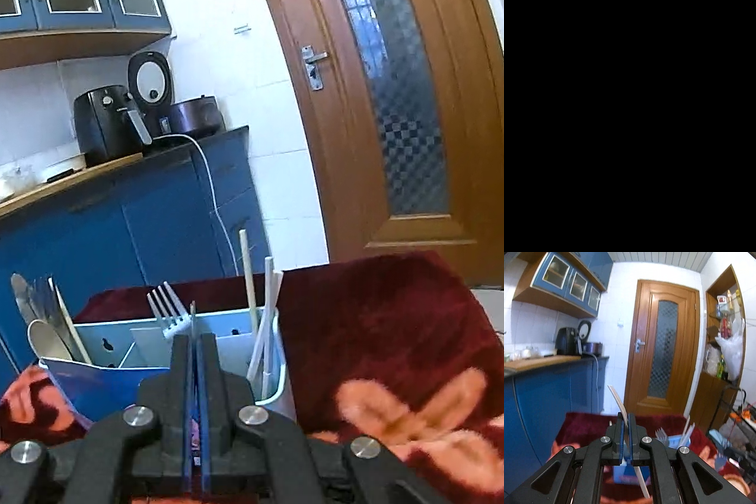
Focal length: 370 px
> At what distance from the camera does the spoon seen at x=47, y=342 appear in centimeters? Round it.
26 cm.
> If I'm looking through this camera, how far away is the point at x=202, y=241 in centimeters? Round it.
129 cm.
> distance the blue kitchen cabinets seen at x=95, y=250 and the dark red floral blanket seen at x=385, y=315
Use centimeters. Round it.
75 cm.
> Distance of the point at x=128, y=298 from the lens in centimeters? Round it.
57 cm.
> Report the depth value at the blue kitchen cabinets seen at x=95, y=250. Use centimeters. Round it.
89 cm.
> Please tell me the depth of the dark red floral blanket seen at x=385, y=315 as seen from the camera. Use centimeters. Round it.
39 cm.
> Could you tell me how far apart the spoon seen at x=47, y=342 and the point at x=376, y=82 really are in centimeters? Round it.
134 cm.
